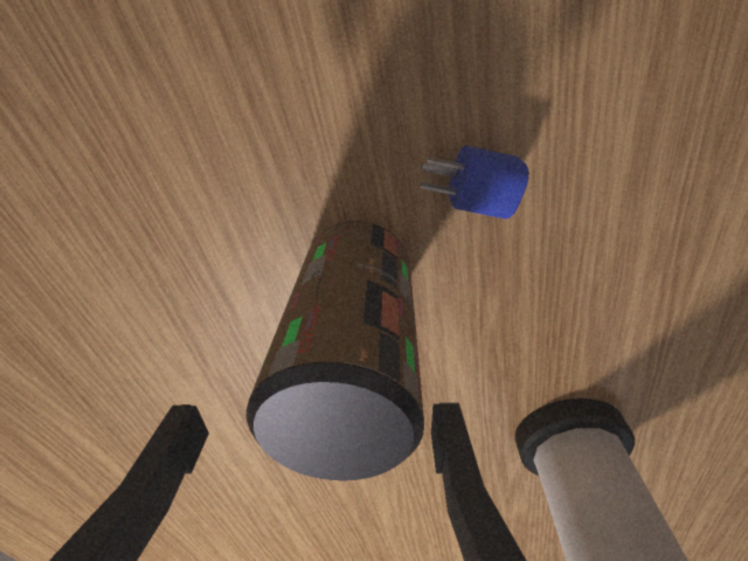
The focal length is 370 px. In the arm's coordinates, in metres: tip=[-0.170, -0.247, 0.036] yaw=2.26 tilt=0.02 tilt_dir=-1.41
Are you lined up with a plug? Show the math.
Plug: at (482, 181)
Going straight down, the gripper lands at: (316, 416)
Gap right in the image ≈ 0.068 m
Gap up in the image ≈ 0.053 m
Image right, in the arm's axes = (cos(yaw), sin(yaw)) = (cos(2.26), sin(2.26)) = (-0.636, 0.772)
Image up, in the arm's axes = (-sin(yaw), cos(yaw)) = (-0.772, -0.636)
Move = gap right × image right + gap up × image up = 0.068 × (-0.636, 0.772) + 0.053 × (-0.772, -0.636) = (-0.084, 0.019) m
Target = tip + move = (-0.170, -0.247) + (-0.084, 0.019) = (-0.254, -0.228) m
Length of the move = √((-0.084)² + 0.019²) = 0.086 m
Lined up (within 0.02 m)? 0.086 ≥ 0.02, so no
